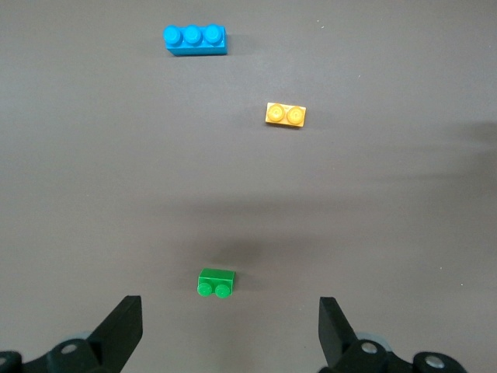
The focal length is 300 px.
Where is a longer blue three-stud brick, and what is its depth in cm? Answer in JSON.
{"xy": [190, 40], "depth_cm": 46.2}
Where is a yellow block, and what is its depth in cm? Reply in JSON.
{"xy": [278, 113], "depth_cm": 47.4}
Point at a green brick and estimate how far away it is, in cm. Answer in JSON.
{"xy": [218, 281], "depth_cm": 54.7}
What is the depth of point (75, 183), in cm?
56.0
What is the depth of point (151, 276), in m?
0.59
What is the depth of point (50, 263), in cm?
59.1
